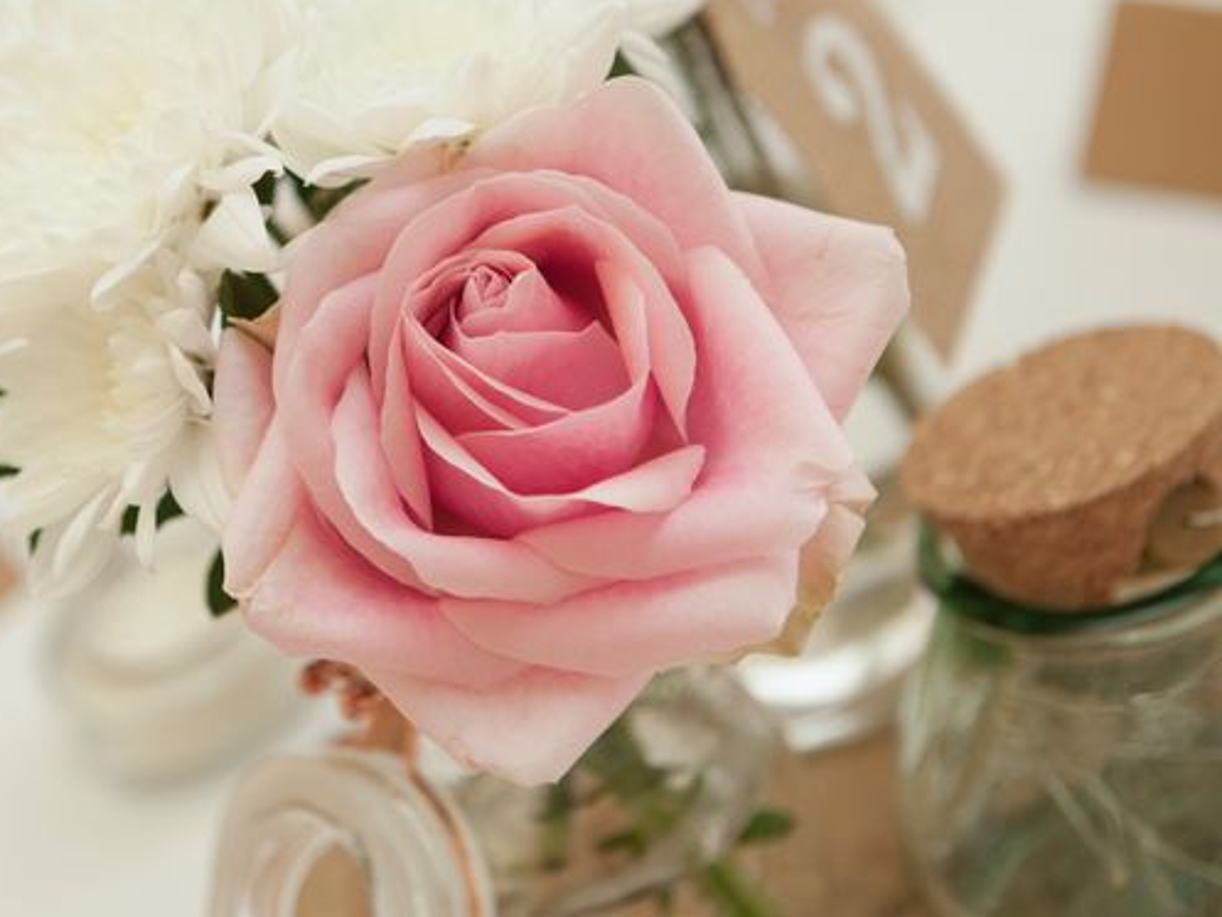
The camera is separated from the pink rose by 34.1 centimeters.
Measured point to point, the glass jar at (165,669) and the pink rose at (551,428) are 23.6 centimeters apart.
Side to side, the width of the pink rose is about 8.8 centimeters.
Of the brown paper tag at (842,94) and the glass jar at (165,669), the one sitting further away is the glass jar.
Along the camera's viewing axis, the bouquet of flowers is 35.2 centimeters out.
